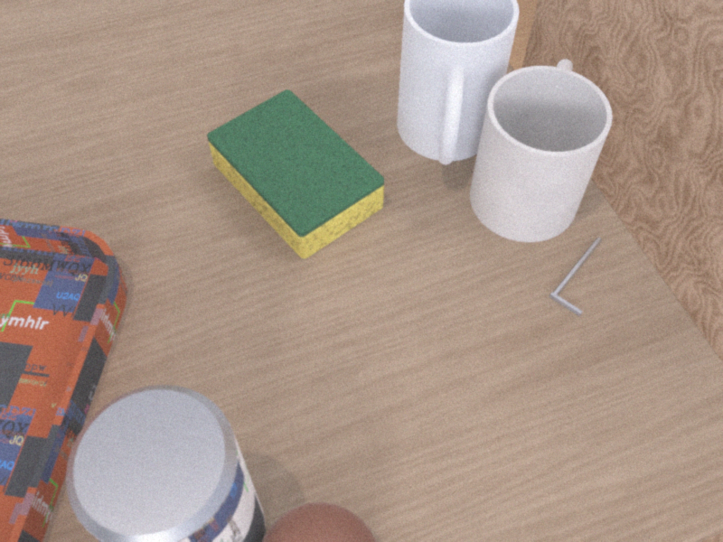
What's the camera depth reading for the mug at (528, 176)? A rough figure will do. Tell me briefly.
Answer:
Its depth is about 45 cm.
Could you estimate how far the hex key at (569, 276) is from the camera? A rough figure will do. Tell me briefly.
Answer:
About 48 cm.
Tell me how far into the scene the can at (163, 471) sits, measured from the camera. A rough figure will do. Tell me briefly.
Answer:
The can at (163, 471) sits about 29 cm away.
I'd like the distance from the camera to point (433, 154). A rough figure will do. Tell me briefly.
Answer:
53 cm from the camera.
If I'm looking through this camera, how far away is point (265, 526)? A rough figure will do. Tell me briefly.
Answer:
Around 40 cm.
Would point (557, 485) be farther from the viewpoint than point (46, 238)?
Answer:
No
